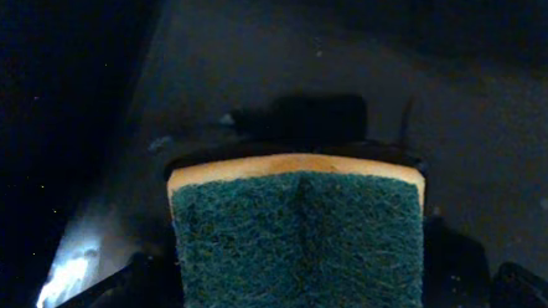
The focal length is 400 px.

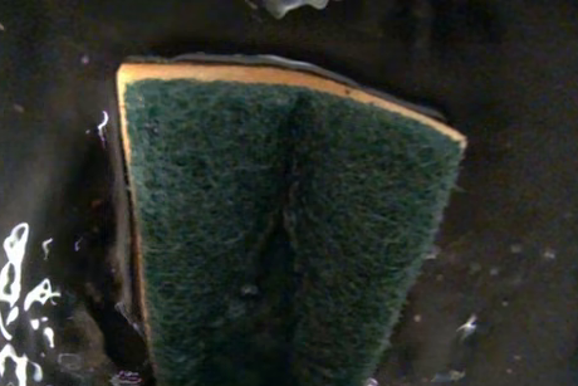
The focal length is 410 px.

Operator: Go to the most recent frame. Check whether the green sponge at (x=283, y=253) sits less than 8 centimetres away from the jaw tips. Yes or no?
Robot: Yes
